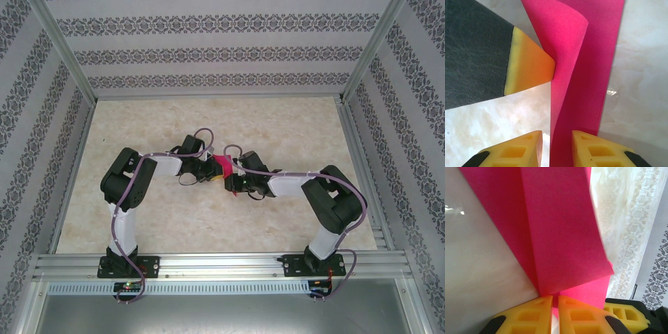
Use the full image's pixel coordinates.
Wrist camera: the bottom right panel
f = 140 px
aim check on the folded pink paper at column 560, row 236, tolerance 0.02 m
no
